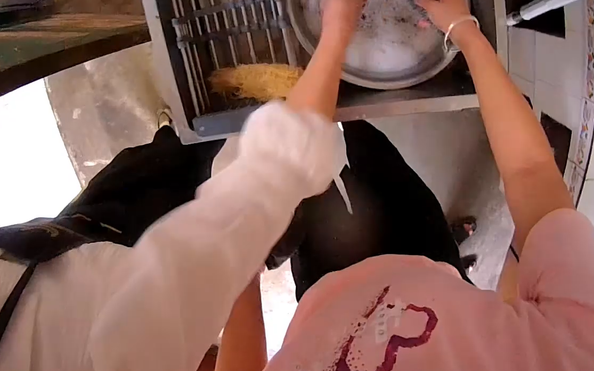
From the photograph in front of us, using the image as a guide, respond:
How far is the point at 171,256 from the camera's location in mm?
229

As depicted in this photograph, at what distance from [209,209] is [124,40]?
0.600 metres

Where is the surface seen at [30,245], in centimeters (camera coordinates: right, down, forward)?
(-26.5, 6.6, 24.6)

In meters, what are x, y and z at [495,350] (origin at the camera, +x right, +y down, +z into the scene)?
(0.138, 0.116, 0.176)

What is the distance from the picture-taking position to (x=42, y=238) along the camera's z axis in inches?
10.52

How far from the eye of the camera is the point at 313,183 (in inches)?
13.04

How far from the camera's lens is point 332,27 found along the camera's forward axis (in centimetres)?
38.2

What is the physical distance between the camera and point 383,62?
1.916 feet

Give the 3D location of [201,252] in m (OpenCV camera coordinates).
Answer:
(-0.072, 0.051, 0.238)

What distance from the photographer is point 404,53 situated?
0.580 m

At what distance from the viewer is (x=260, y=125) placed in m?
0.324

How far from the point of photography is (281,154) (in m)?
0.310

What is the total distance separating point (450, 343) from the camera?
0.667 ft
